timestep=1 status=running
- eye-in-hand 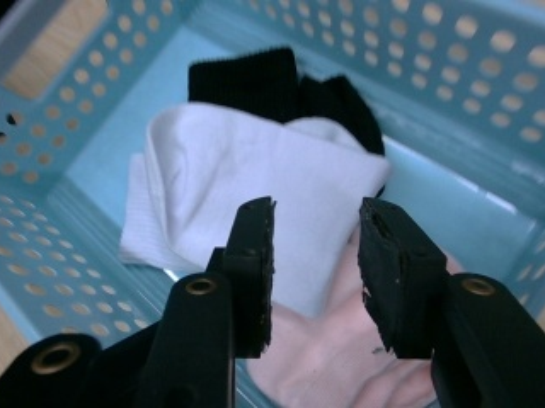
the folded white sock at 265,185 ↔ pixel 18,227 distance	14.5 cm
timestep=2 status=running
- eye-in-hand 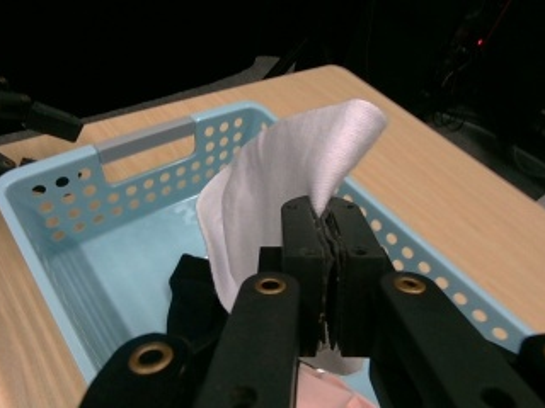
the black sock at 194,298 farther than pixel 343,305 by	19.6 cm
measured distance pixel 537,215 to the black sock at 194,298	40.3 cm
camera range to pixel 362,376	26.5 cm
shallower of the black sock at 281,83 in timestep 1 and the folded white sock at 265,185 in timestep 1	the folded white sock
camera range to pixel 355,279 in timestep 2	7.5 cm
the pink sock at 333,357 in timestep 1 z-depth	17.5 cm
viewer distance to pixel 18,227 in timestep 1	21.2 cm
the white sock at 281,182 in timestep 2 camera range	14.4 cm
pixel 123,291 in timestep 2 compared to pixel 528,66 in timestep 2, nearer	pixel 123,291 in timestep 2
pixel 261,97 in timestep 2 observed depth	50.0 cm
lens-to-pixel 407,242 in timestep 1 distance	7.7 cm
